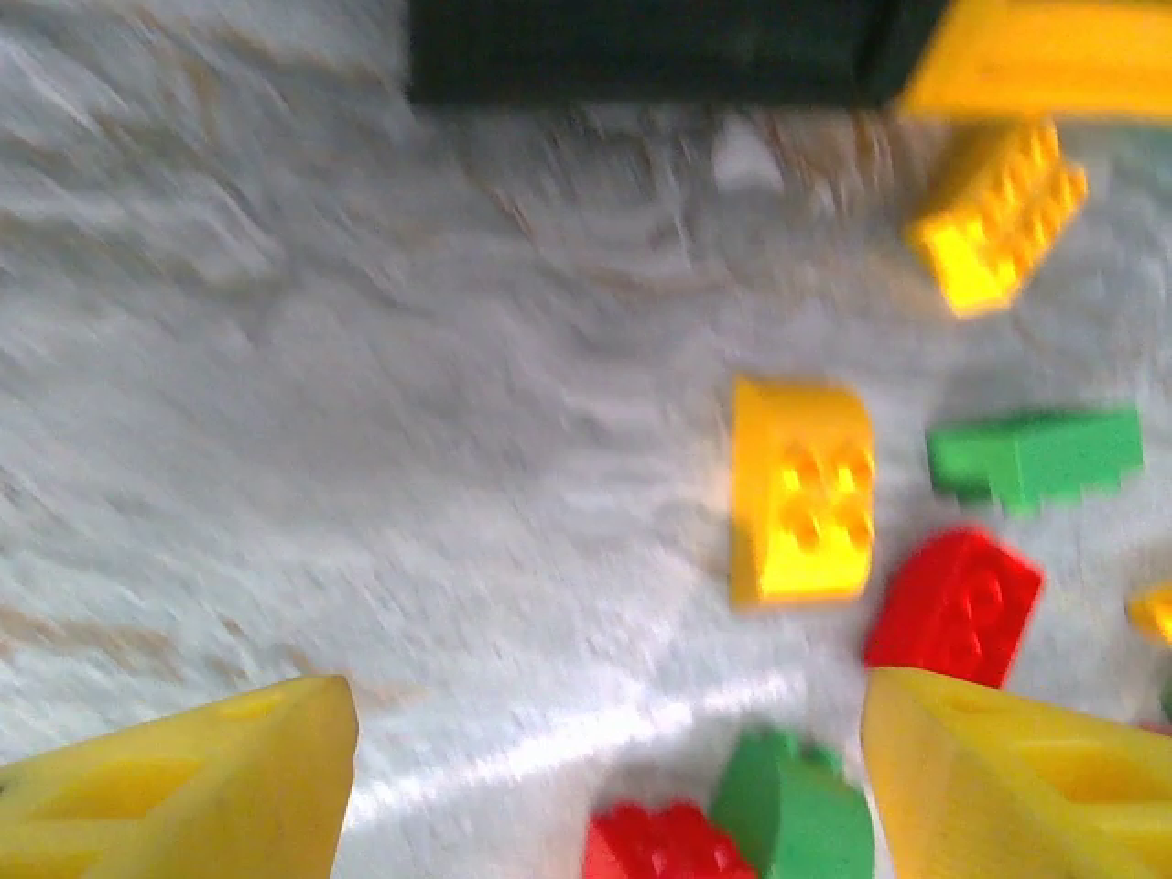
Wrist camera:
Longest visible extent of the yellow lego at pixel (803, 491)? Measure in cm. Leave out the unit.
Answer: 5.8
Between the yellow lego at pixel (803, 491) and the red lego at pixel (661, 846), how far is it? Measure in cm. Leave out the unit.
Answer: 9.1
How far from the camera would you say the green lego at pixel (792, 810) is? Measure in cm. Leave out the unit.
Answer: 17.5
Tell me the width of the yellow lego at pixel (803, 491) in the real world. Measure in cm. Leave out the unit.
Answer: 3.7
